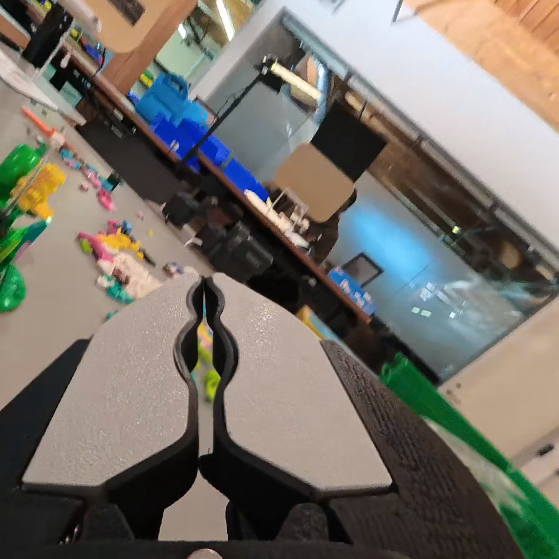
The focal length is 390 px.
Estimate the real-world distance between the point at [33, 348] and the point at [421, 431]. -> 185 mm
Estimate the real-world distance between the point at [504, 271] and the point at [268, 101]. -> 2787 mm
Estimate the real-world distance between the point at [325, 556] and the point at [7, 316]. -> 199 mm
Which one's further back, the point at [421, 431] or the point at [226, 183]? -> the point at [226, 183]
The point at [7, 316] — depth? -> 182 mm
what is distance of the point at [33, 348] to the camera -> 181 mm
